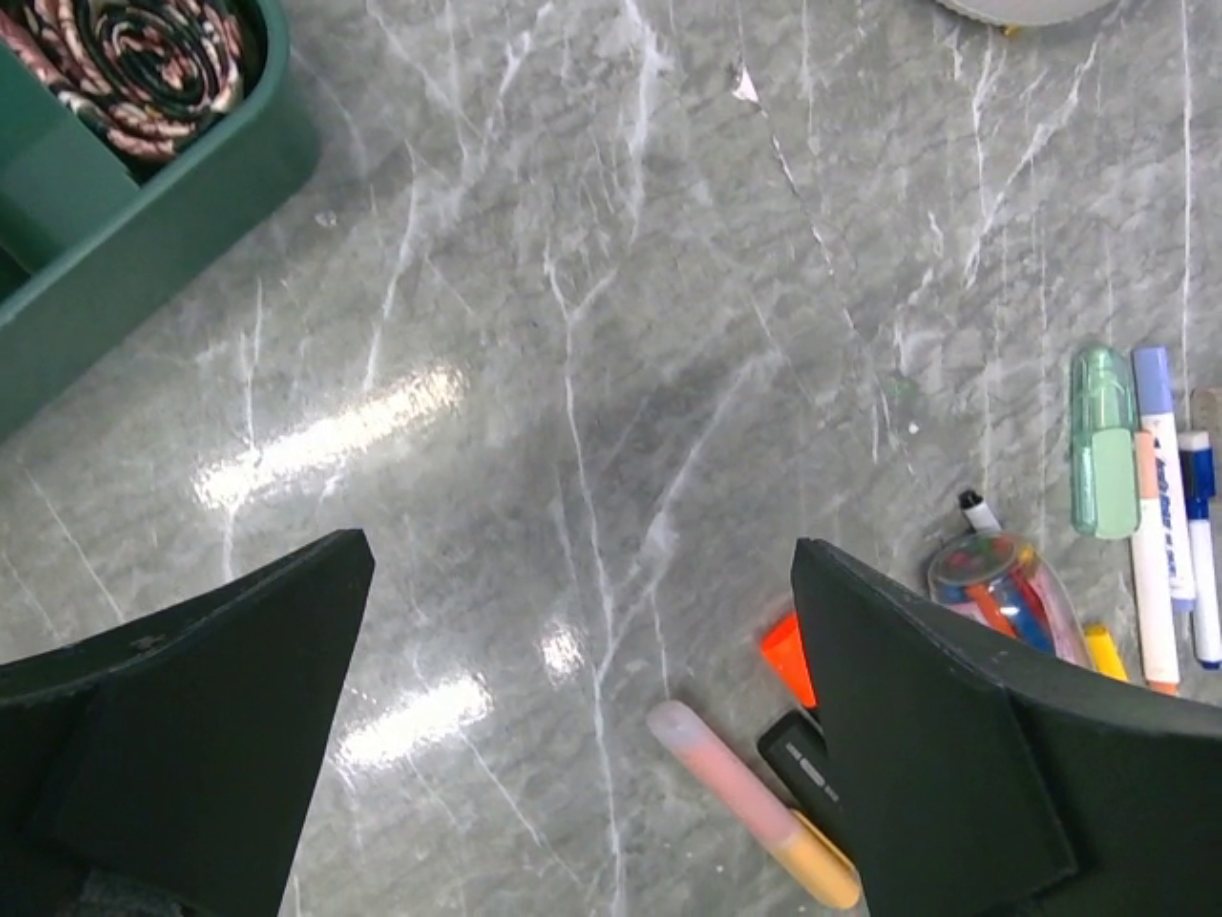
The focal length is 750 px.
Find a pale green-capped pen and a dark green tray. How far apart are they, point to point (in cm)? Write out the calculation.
Pale green-capped pen: pixel (1100, 383), depth: about 32.8 cm
Dark green tray: pixel (100, 247), depth: about 19.9 cm
Difference across the image: about 35.6 cm
Depth difference = 32.8 - 19.9 = 12.9 cm
Straight-line distance = sqrt(difference across the image^2 + depth difference^2) = sqrt(35.6^2 + 12.9^2) = 37.9 cm
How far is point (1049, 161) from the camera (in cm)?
33.0
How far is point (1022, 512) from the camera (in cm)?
33.6
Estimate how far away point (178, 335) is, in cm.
27.9
